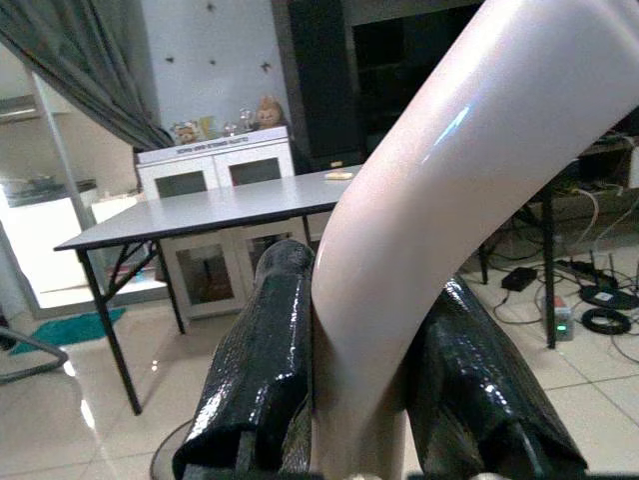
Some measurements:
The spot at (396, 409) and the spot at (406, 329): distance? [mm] 21 millimetres
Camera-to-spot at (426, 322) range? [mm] 65 millimetres
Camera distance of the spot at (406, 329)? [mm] 63 millimetres
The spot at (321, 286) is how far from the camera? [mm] 67 millimetres
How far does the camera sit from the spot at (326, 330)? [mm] 66 millimetres
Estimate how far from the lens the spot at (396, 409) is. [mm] 75 millimetres
